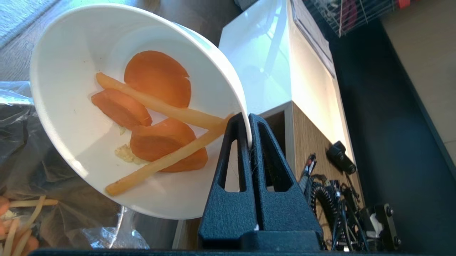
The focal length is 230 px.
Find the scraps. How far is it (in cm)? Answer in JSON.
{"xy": [156, 80], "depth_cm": 14.7}
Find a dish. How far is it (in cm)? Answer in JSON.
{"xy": [67, 117], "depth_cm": 13.9}
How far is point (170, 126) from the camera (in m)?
0.15
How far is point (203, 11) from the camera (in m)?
1.20
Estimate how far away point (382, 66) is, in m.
0.83
